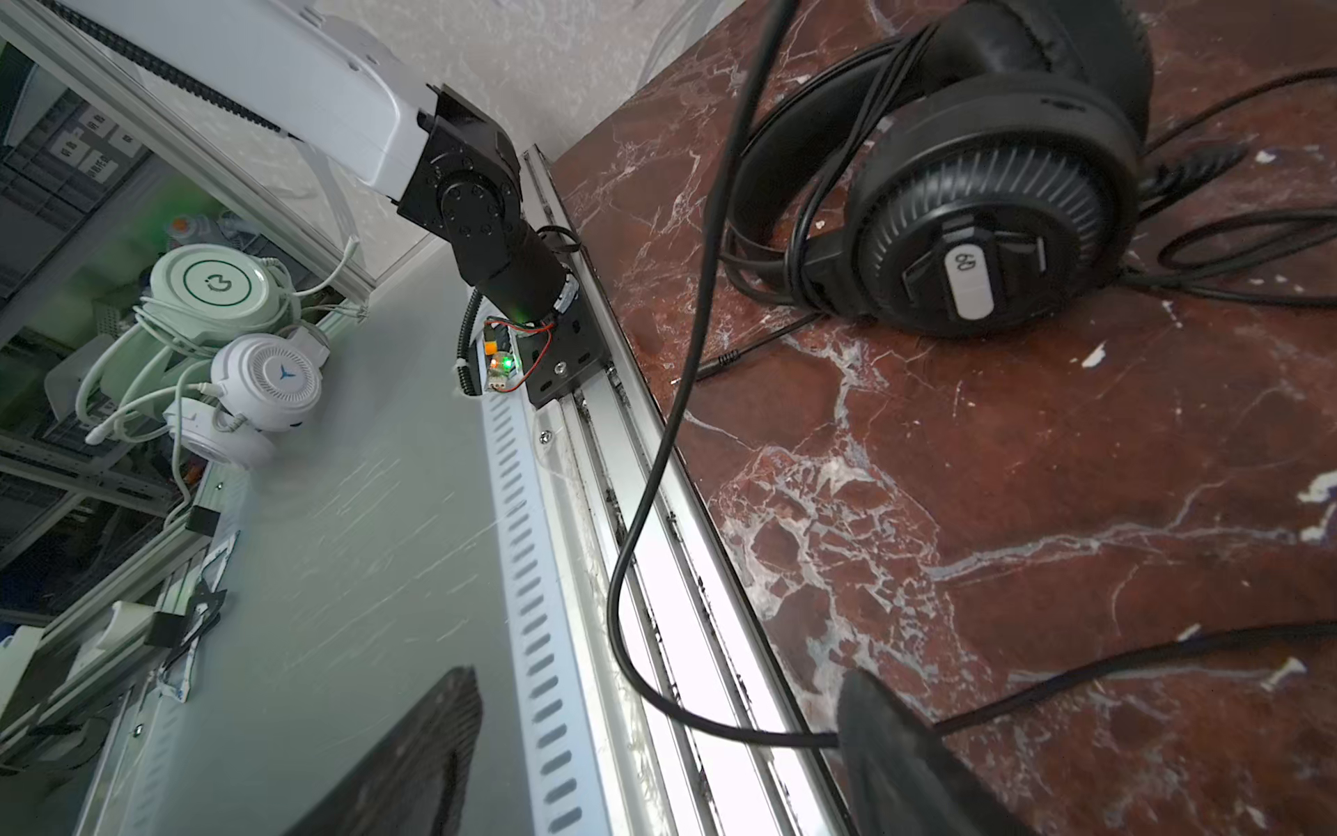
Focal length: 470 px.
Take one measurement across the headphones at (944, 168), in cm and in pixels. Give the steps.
True size ≈ 20.0 cm
Endpoints: (738, 168), (1138, 168)
Size in pixels = 1138 − 738 = 400 px
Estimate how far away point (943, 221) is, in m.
0.18
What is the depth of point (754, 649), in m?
0.21
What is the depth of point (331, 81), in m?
0.25
